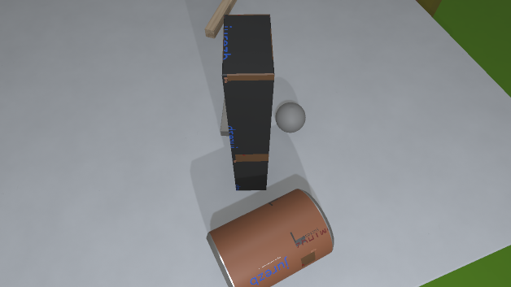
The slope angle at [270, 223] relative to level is 11°.
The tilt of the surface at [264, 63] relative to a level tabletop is 0°.
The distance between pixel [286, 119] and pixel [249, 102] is 16.4 centimeters.
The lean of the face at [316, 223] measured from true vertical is 70°.
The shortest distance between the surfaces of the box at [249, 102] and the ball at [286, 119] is 2.6 centimeters.
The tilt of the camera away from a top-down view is 32°.
